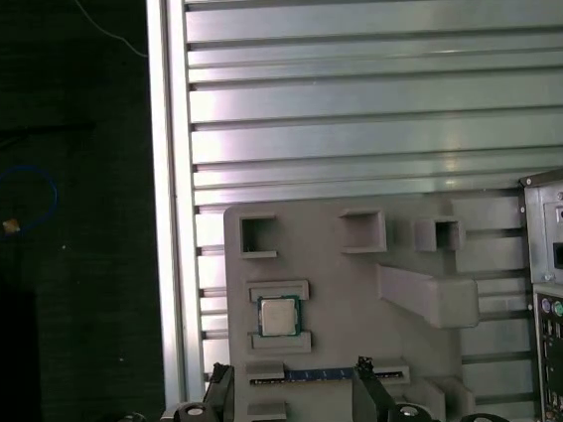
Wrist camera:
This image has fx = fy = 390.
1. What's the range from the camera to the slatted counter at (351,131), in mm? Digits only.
385
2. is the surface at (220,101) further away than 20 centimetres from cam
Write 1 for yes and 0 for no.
1
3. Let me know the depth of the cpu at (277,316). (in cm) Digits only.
35.0
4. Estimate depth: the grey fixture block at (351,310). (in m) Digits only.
0.367
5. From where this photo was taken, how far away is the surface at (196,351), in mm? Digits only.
367
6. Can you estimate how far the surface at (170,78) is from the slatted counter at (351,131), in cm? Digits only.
18.5
